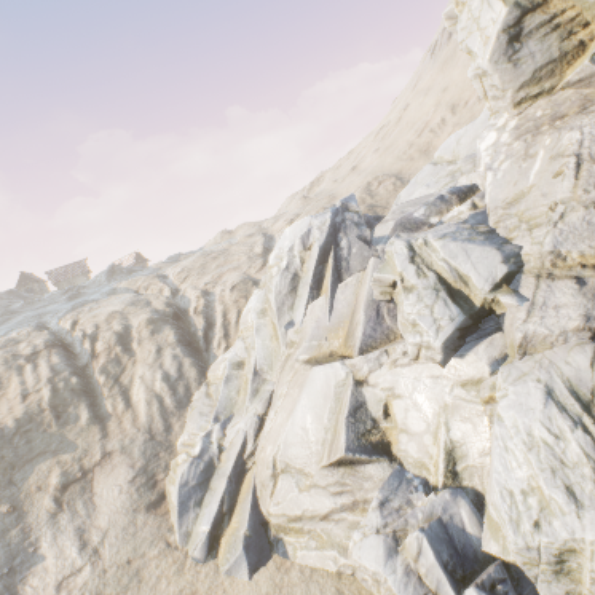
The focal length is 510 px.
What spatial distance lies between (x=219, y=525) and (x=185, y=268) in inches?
1274

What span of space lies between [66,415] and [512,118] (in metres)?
27.9

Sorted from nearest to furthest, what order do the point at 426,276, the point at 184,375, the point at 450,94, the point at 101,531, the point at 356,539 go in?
1. the point at 356,539
2. the point at 426,276
3. the point at 101,531
4. the point at 184,375
5. the point at 450,94

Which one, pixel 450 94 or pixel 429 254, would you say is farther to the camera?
pixel 450 94

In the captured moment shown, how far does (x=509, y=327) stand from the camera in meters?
16.2

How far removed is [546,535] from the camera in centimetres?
1155

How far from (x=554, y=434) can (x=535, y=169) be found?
10503 mm

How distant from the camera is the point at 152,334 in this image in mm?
34956

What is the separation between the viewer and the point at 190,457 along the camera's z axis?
2370cm

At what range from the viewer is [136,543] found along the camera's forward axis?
21011 mm

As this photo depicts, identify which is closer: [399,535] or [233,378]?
[399,535]

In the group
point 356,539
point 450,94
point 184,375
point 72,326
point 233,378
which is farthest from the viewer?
point 450,94

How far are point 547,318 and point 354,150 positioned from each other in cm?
6194

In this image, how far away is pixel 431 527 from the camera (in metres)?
14.2

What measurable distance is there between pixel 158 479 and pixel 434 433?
13.8 meters

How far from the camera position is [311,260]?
2484 cm

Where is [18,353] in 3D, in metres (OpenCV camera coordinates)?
(-19.27, 3.86, 37.34)

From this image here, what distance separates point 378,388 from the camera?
60.8 feet

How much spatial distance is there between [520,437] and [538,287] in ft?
16.8

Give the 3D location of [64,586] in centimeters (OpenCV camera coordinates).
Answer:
(-872, 1095, 2033)

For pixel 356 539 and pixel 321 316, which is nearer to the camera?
pixel 356 539

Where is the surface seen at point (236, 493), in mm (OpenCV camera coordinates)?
(-2315, 7821, 20776)

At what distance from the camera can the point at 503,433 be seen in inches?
546
